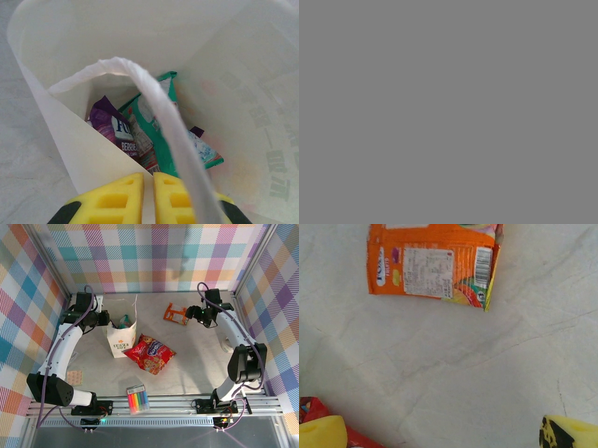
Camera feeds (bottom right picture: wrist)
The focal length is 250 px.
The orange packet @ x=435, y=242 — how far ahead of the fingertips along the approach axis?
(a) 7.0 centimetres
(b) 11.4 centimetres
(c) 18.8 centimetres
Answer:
(c)
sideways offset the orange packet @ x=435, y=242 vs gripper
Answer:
0.5 centimetres to the left
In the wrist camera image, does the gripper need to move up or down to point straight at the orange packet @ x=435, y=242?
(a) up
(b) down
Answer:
(a)
